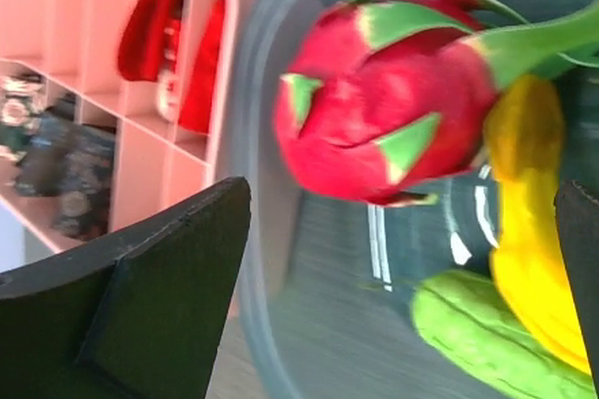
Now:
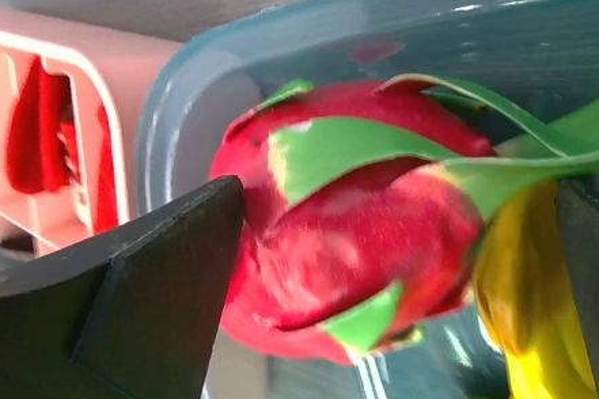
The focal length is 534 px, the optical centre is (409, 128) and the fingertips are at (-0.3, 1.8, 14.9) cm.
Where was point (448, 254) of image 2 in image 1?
[471, 111]
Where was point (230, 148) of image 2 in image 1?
[320, 30]
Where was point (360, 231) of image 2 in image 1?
[413, 78]
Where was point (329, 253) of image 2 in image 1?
[390, 89]
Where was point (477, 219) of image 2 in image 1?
[494, 87]
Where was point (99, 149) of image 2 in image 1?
[201, 41]
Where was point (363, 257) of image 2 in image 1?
[413, 95]
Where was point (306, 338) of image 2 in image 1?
[361, 153]
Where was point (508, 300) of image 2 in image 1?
[510, 137]
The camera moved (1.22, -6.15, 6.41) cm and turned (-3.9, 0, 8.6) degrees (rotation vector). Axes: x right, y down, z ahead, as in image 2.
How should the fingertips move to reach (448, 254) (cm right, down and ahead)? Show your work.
Same point in image 1: (471, 111)
Lens distortion: small
Corrected for the turn = (471, 111) rotated by (3.9, 0, -8.6) degrees = (465, 65)
Shift in y = 65 - 254 = -189 px
Pixels from centre = 65 - 128 = -63 px
Depth = (focal length * move down - pixels from centre * move ahead) / shift = (534 * (-6.15) - (-63) * 6.41) / (-189) = (-3284.1 - (-403.83)) / (-189) = -2880.27 / (-189) = 15.2 cm
Right of the camera = (x - centre x) * depth / focal length = (448 - 409) * 15.2 / 534 = 1.1 cm
Down from the camera = (y - centre y) * depth / focal length = (254 - 128) * 15.2 / 534 = 3.6 cm
From the fingertips = (right, down, depth) - fingertips = (1.1, 3.6, 15.2) - (-0.3, 1.8, 14.9) = (1.4, 1.8, 0.3) cm
Between the fingers? maybe
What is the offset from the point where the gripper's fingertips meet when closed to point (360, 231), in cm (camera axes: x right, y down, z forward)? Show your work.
Same point in image 1: (413, 78)
Lens distortion: small
Corrected for the turn = (413, 78) rotated by (3.9, 0, -8.6) degrees = (403, 41)
Shift in y = 41 - 231 = -190 px
Pixels from centre = 41 - 128 = -87 px
Depth = (focal length * move down - pixels from centre * move ahead) / shift = (534 * (-6.15) - (-87) * 6.41) / (-190) = (-3284.1 - (-557.67)) / (-190) = -2726.43 / (-190) = 14.3 cm
Right of the camera = (x - centre x) * depth / focal length = (360 - 409) * 14.3 / 534 = -1.3 cm
Down from the camera = (y - centre y) * depth / focal length = (231 - 128) * 14.3 / 534 = 2.8 cm
From the fingertips = (right, down, depth) - fingertips = (-1.3, 2.8, 14.3) - (-0.3, 1.8, 14.9) = (-1.0, 1.0, -0.6) cm
Between the fingers? yes
